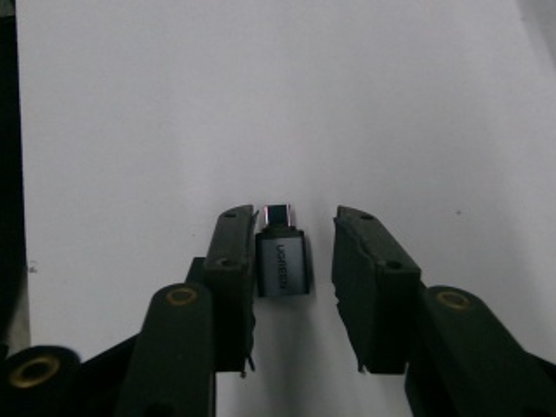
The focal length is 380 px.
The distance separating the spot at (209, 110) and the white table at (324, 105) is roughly 3.8 cm.
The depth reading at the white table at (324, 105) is 12.4 cm.
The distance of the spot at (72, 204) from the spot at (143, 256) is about 2.9 cm.
